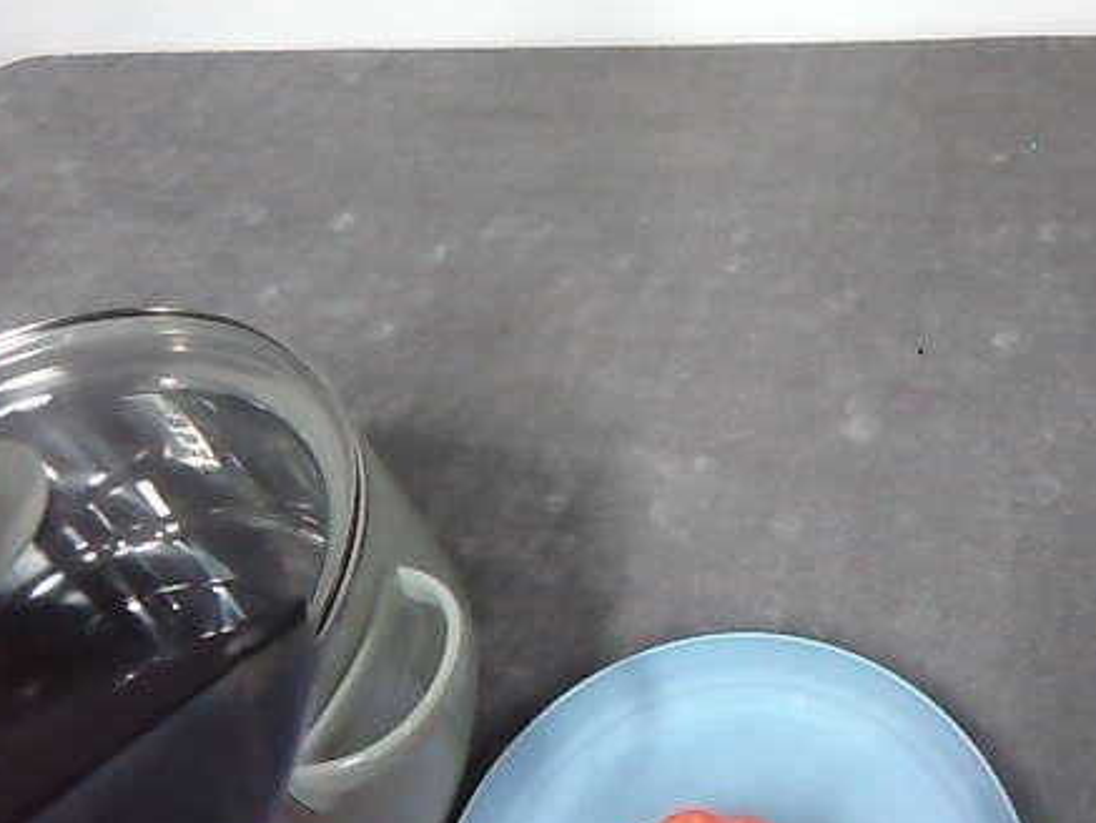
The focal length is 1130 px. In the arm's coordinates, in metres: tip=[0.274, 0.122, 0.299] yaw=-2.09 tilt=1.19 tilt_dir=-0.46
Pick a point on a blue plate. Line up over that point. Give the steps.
Blue plate: at (786, 728)
Going straight down, the gripper lands: below the image
Offset right in the image ≈ -0.005 m
Offset up in the image ≈ 0.149 m
Image right, in the arm's axes = (cos(yaw), sin(yaw)) = (cos(-2.09), sin(-2.09)) = (-0.496, -0.868)
Image up, in the arm's axes = (-sin(yaw), cos(yaw)) = (0.868, -0.496)
Move = offset right × image right + offset up × image up = -0.005 × (-0.496, -0.868) + 0.149 × (0.868, -0.496) = (0.132, -0.070) m
Target = tip + move = (0.274, 0.122) + (0.132, -0.070) = (0.406, 0.052) m
Distance to move = √(0.132² + (-0.070)²) = 0.149 m
Lined up before the move (within 0.02 m)? 0.149 ≥ 0.02, so no
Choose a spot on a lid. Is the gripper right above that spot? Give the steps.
Lid: at (129, 490)
Going straight down, the gripper lands: below the image
Offset right in the image ≈ -0.257 m
Offset up in the image ≈ 0.225 m
Image right, in the arm's axes = (cos(yaw), sin(yaw)) = (cos(-2.09), sin(-2.09)) = (-0.496, -0.868)
Image up, in the arm's axes = (-sin(yaw), cos(yaw)) = (0.868, -0.496)
Move = offset right × image right + offset up × image up = -0.257 × (-0.496, -0.868) + 0.225 × (0.868, -0.496) = (0.323, 0.111) m
Target = tip + move = (0.274, 0.122) + (0.323, 0.111) = (0.597, 0.233) m
Distance to move = √(0.323² + 0.111²) = 0.342 m
Lined up (within 0.02 m)? 0.342 ≥ 0.02, so no
